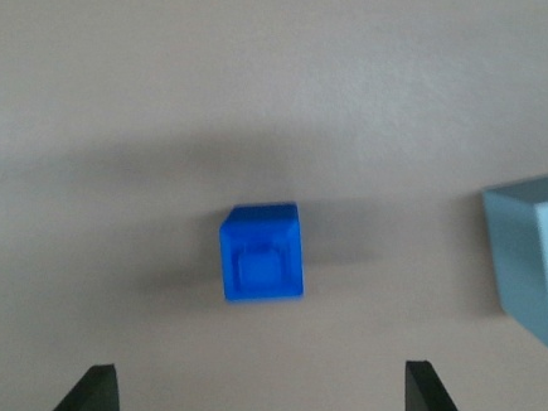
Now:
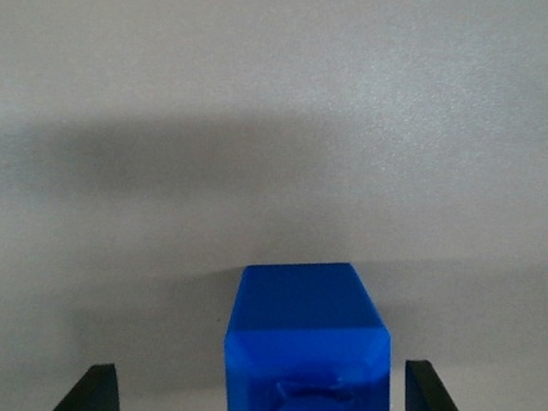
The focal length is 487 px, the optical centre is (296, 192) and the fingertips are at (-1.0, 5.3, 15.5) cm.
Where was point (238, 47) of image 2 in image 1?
[223, 79]
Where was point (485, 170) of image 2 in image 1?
[371, 145]
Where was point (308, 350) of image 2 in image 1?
[260, 229]
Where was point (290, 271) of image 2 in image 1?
[259, 206]
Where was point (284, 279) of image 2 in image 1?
[254, 209]
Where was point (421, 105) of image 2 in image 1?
[331, 108]
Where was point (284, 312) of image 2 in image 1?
[250, 217]
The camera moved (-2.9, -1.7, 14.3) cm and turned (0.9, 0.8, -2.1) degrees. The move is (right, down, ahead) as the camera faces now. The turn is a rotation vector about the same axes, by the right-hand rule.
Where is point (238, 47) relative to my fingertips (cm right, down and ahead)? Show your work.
Match in image 1: (223, 79)
Lens distortion: small
Without the rotation = (223, 79) rotated by (-0.9, -0.8, 2.1) degrees = (220, 84)
Shift in y = 84 − 47 = 37 px
Pixels from centre = 84 − 192 = -108 px
Depth = (focal length × move down − pixels from centre × move ahead) ÷ shift = (487 × (-1.7) − (-108) × 14.3) ÷ 37 = (-827.9 − (-1544.4)) ÷ 37 = 716.5 ÷ 37 = 19.4 cm
Right of the camera = (x − centre x) × depth ÷ focal length = (238 − 296) × 19.4 ÷ 487 = -2.3 cm
Down from the camera = (y − centre y) × depth ÷ focal length = (47 − 192) × 19.4 ÷ 487 = -5.8 cm
From the fingertips = (right, down, depth) − fingertips = (-2.3, -5.8, 19.4) − (-1.0, 5.3, 15.5) = (-1.3, -11.1, 3.9) cm
Would closing now pinch that exact spot? no
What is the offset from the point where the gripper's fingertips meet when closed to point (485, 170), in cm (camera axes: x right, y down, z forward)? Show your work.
Match in image 1: (371, 145)
Lens distortion: small
Without the rotation = (371, 145) rotated by (-0.9, -0.8, 2.1) degrees = (365, 155)
Shift in x = 365 − 485 = -120 px
Pixels from centre = 365 − 296 = 69 px
Depth = (focal length × move right − pixels from centre × move ahead) ÷ shift = (487 × (-2.9) − 69 × 14.3) ÷ (-120) = (-1412.3 − 986.7) ÷ (-120) = -2399 ÷ (-120) = 20.0 cm
Right of the camera = (x − centre x) × depth ÷ focal length = (485 − 296) × 20.0 ÷ 487 = 7.8 cm
Down from the camera = (y − centre y) × depth ÷ focal length = (170 − 192) × 20.0 ÷ 487 = -0.9 cm
From the fingertips = (right, down, depth) − fingertips = (7.8, -0.9, 20.0) − (-1.0, 5.3, 15.5) = (8.8, -6.2, 4.5) cm
Would closing now pinch that exact spot? no
